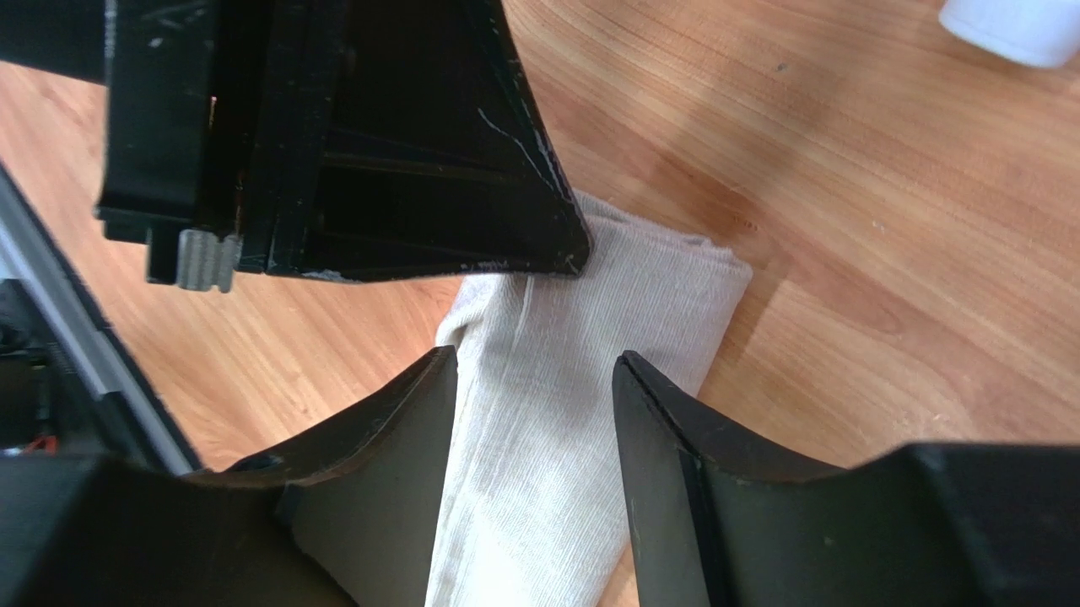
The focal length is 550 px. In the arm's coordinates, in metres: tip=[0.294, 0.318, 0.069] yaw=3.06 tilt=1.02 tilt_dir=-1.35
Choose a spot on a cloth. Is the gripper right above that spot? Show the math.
Cloth: at (542, 330)
Where the gripper would land: (565, 361)
Offset right in the picture ≈ -0.006 m
Offset up in the picture ≈ 0.010 m
Picture right, in the arm's axes = (cos(yaw), sin(yaw)) = (cos(3.06), sin(3.06)) = (-0.997, 0.082)
Picture up, in the arm's axes = (-sin(yaw), cos(yaw)) = (-0.082, -0.997)
Move = offset right · picture right + offset up · picture up = -0.006 · (-0.997, 0.082) + 0.010 · (-0.082, -0.997) = (0.005, -0.010) m
Target = tip + move = (0.294, 0.318) + (0.005, -0.010) = (0.299, 0.308) m
Length of the move = √(0.005² + (-0.010)²) = 0.011 m
Lined up (within 0.02 m)? 0.011 < 0.02, so yes
